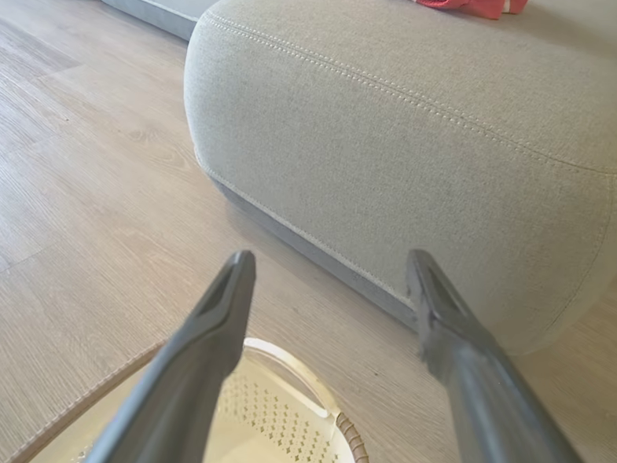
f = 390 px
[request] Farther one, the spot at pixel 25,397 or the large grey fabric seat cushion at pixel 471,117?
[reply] The spot at pixel 25,397, it's more distant.
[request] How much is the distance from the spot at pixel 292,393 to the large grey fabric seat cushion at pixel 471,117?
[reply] Just about 29.2 cm.
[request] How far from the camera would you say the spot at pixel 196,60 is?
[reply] It's roughly 49.6 cm from the lens.
